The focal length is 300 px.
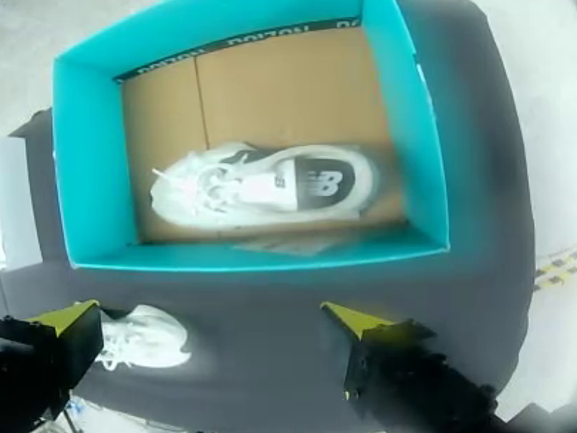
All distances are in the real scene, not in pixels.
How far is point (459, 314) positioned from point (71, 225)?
0.552 metres

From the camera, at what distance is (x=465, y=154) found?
35.9 centimetres

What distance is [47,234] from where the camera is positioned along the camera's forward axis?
0.476 m

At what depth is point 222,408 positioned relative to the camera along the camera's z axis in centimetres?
46.1

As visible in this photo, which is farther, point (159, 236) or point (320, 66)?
point (159, 236)

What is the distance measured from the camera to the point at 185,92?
39.6 centimetres

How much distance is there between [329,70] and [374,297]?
31.2cm

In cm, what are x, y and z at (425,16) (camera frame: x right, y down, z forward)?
(22.3, -27.8, 33.6)

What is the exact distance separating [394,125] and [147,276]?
1.416 ft

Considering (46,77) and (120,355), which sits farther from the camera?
(46,77)

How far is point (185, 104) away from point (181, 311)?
326mm

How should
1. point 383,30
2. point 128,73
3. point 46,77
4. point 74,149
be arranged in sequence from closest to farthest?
point 383,30 → point 74,149 → point 128,73 → point 46,77

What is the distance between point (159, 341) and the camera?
1.288ft

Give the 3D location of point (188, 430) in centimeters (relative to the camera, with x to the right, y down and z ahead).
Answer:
(-37.5, 97.9, 104.8)

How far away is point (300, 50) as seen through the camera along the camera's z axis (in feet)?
1.207

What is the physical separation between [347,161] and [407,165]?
0.311 feet

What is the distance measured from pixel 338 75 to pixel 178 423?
0.687m

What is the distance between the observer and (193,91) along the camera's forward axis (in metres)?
0.394

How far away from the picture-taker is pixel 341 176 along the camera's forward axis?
0.344 meters

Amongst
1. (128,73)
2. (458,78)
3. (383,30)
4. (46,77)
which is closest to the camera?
(383,30)

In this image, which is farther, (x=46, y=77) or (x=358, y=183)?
(x=46, y=77)

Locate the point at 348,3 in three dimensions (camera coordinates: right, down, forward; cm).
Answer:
(9.1, -25.2, 29.6)

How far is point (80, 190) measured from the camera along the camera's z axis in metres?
0.313
